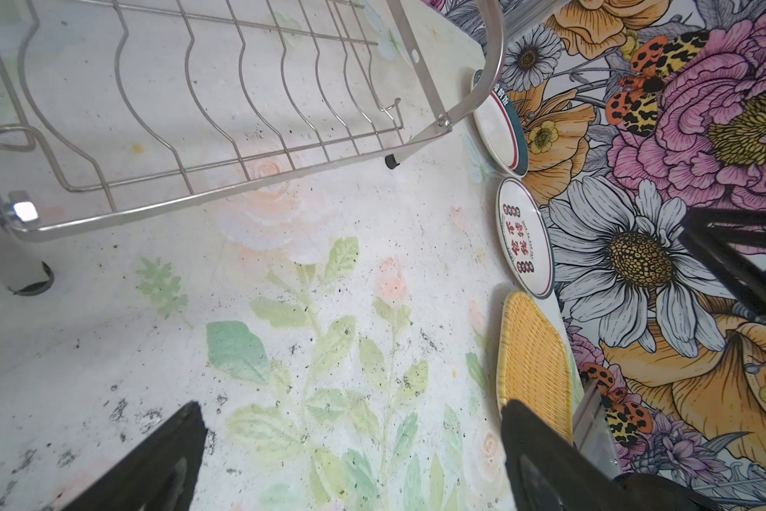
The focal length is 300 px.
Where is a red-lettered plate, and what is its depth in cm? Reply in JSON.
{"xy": [525, 245], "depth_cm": 55.0}
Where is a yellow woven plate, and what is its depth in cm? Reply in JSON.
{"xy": [534, 371], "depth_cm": 43.5}
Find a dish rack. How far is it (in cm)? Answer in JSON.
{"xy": [114, 97], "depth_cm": 18.9}
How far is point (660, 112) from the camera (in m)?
0.54
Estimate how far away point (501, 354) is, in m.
0.38
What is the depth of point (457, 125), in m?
0.50
